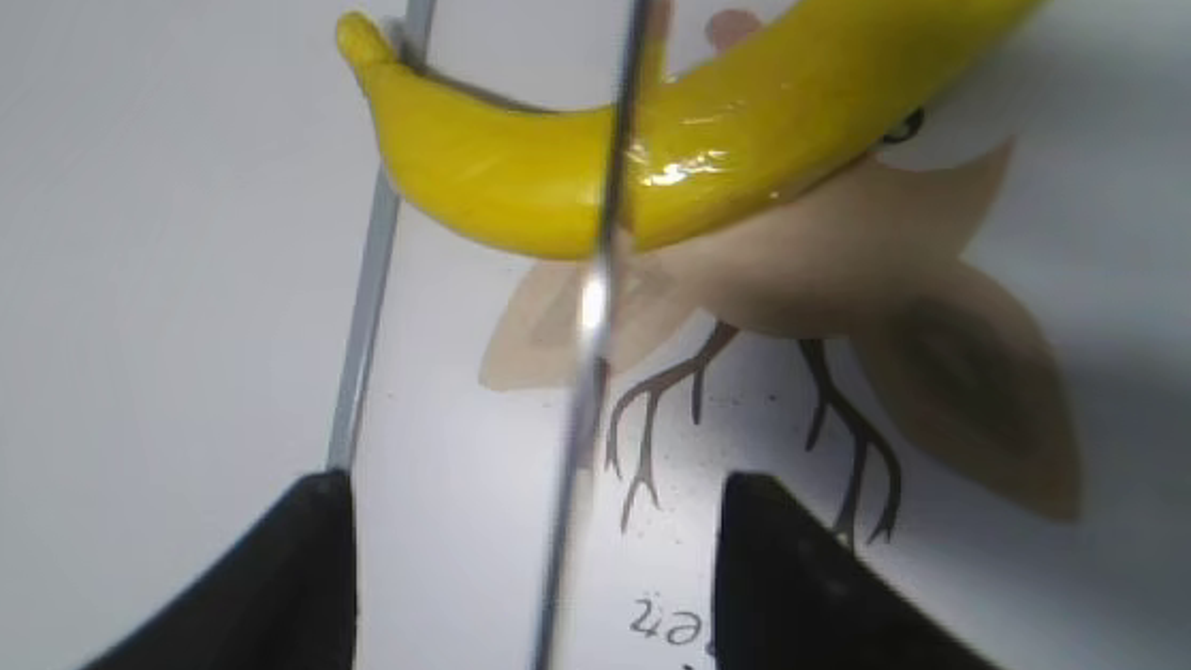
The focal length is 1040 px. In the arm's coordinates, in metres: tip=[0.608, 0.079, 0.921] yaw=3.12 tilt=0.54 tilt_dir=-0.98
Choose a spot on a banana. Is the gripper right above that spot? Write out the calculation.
Banana: pixel (743, 133)
Where the gripper would land: (714, 451)
Error right in the picture ≈ 0.012 m
Error up in the picture ≈ 0.069 m
Picture right, in the arm's axes = (cos(yaw), sin(yaw)) = (cos(3.12), sin(3.12)) = (-1.000, 0.022)
Picture up, in the arm's axes = (-sin(yaw), cos(yaw)) = (-0.022, -1.000)
Move = error right * picture right + error up * picture up = 0.012 * (-1.000, 0.022) + 0.069 * (-0.022, -1.000) = (-0.014, -0.069) m
Target = tip + move = (0.608, 0.079) + (-0.014, -0.069) = (0.594, 0.010) m
Distance to move = sqrt((-0.014)^2 + (-0.069)^2) = 0.070 m
Lined up (within 0.02 m)? 0.070 >= 0.02, so no
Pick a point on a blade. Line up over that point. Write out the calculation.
Blade: pixel (600, 284)
Where the gripper would land: (714, 451)
Error right in the picture ≈ -0.028 m
Error up in the picture ≈ 0.040 m
Picture right, in the arm's axes = (cos(yaw), sin(yaw)) = (cos(3.12), sin(3.12)) = (-1.000, 0.022)
Picture up, in the arm's axes = (-sin(yaw), cos(yaw)) = (-0.022, -1.000)
Move = error right * picture right + error up * picture up = -0.028 * (-1.000, 0.022) + 0.040 * (-0.022, -1.000) = (0.027, -0.041) m
Target = tip + move = (0.608, 0.079) + (0.027, -0.041) = (0.635, 0.038) m
Distance to move = sqrt(0.027^2 + (-0.041)^2) = 0.049 m
Already lined up (within 0.02 m)? 0.049 >= 0.02, so no
